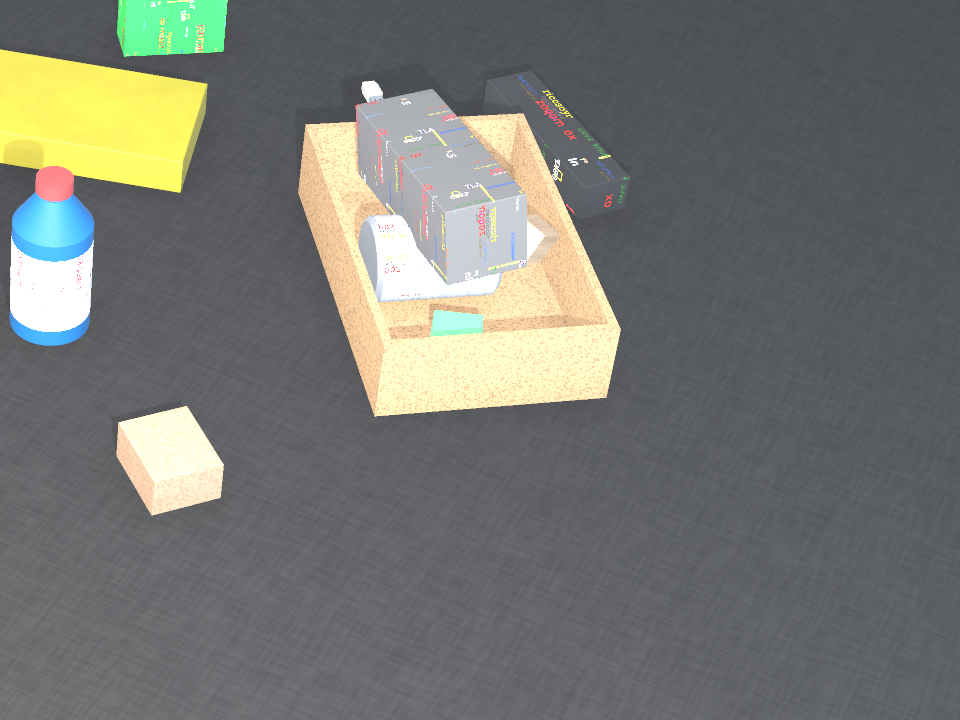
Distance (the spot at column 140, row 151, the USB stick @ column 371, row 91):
0.26 meters
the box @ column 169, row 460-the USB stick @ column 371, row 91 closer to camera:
The box
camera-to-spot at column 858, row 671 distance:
2.13 meters
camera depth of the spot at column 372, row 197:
2.49 meters
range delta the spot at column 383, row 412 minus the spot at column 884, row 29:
-0.54 meters
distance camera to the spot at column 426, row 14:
2.73 meters
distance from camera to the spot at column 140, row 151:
2.45 meters
